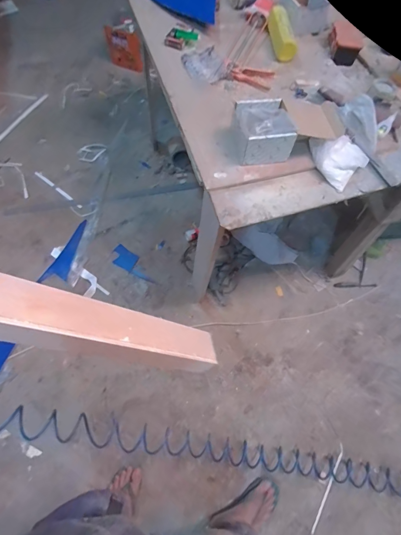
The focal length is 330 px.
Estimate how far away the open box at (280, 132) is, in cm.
79.9
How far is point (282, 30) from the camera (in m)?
1.000
